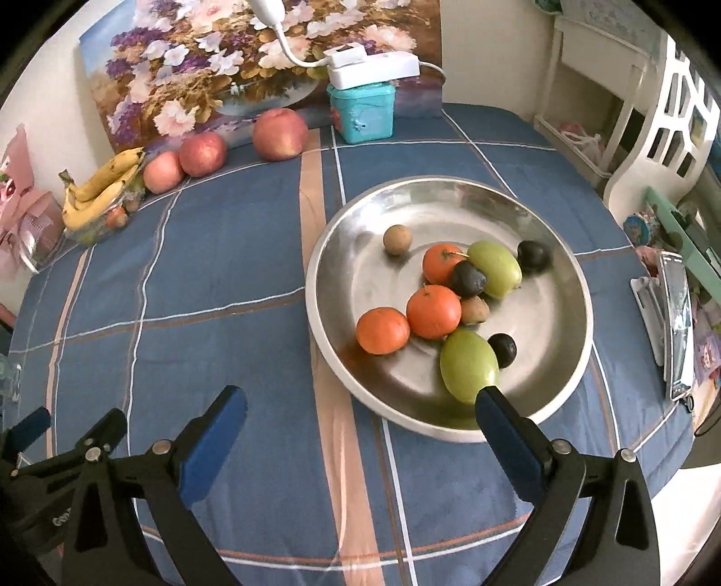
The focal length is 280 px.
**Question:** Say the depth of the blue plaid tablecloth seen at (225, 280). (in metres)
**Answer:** About 0.231 m

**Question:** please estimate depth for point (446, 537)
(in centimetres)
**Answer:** About 12.8 cm

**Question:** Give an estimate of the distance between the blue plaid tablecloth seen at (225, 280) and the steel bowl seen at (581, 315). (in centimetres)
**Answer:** About 30.5 cm

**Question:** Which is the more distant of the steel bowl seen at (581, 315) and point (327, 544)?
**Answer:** The steel bowl seen at (581, 315)

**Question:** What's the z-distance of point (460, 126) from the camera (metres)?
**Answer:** About 0.344 m

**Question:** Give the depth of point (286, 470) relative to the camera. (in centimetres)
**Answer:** About 15.8 cm

